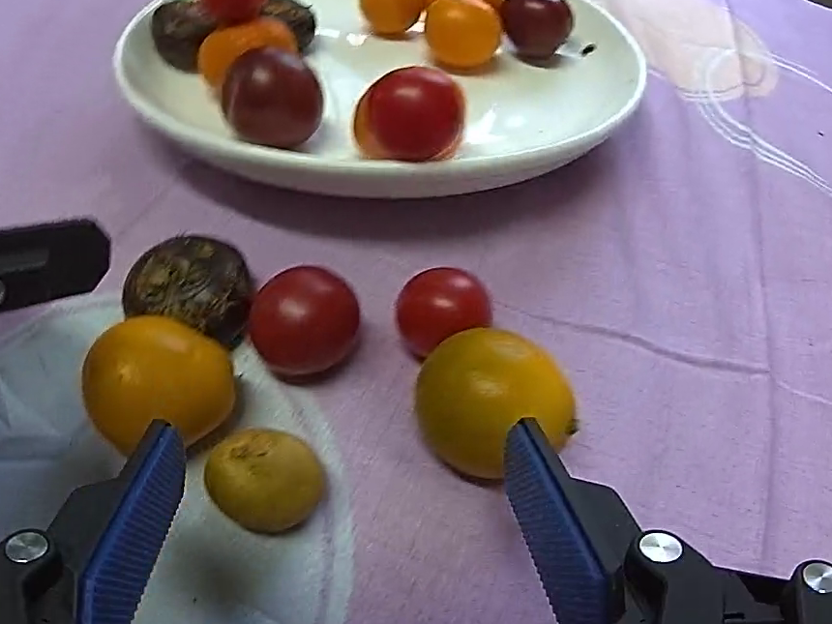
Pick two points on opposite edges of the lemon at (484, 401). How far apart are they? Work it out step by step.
True span: about 3.8 cm
Edge pixels: (421, 433), (558, 366)
Apparent span = sqrt((558 - 421)^2 + (433 - 366)^2) = 153 px
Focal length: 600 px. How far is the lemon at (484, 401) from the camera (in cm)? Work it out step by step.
Depth = focal length * true span / apparent span = 600 * 3.8 / 153 = 14.9 cm
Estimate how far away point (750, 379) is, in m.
0.164
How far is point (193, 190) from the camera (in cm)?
23.2
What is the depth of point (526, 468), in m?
0.105
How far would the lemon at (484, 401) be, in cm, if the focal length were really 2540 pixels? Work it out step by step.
Depth = focal length * true span / apparent span = 2540 * 3.8 / 153 = 63.1 cm
